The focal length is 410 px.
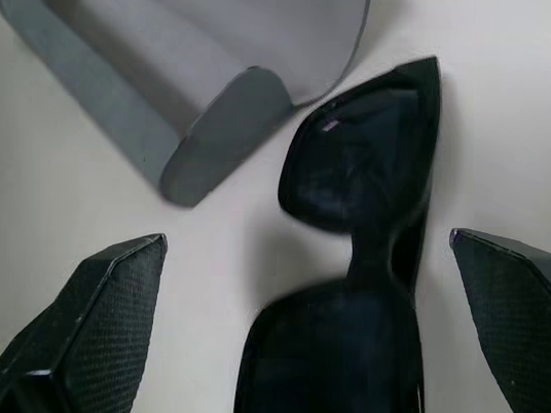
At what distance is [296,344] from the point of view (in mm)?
108

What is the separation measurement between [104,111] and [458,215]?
0.13 meters

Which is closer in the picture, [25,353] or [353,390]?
[25,353]

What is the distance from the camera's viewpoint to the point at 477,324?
0.292 feet

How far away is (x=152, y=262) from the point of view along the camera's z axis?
0.09 m

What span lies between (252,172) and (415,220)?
0.06m

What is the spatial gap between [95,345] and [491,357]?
0.252 feet

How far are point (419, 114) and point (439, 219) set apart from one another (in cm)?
3.4

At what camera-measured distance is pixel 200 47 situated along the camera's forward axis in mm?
181

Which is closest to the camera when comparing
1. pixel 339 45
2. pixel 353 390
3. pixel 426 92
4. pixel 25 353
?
pixel 25 353

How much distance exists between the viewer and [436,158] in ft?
0.46

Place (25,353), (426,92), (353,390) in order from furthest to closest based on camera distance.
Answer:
1. (426,92)
2. (353,390)
3. (25,353)

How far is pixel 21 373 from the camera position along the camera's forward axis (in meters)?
0.05

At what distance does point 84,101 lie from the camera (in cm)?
16.2

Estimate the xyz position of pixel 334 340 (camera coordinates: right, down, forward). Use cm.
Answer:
(1.5, 3.5, 10.5)

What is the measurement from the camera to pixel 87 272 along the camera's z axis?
0.228 ft

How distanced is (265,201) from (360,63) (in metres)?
0.07

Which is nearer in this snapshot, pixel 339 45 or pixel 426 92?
pixel 426 92

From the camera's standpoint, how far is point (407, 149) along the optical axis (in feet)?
0.40

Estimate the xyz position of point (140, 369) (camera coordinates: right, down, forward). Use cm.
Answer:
(-2.7, 3.3, 8.1)

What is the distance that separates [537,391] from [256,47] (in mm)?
156

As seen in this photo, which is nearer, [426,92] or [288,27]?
[426,92]

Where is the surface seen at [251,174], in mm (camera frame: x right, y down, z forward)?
(-9, -12, 152)
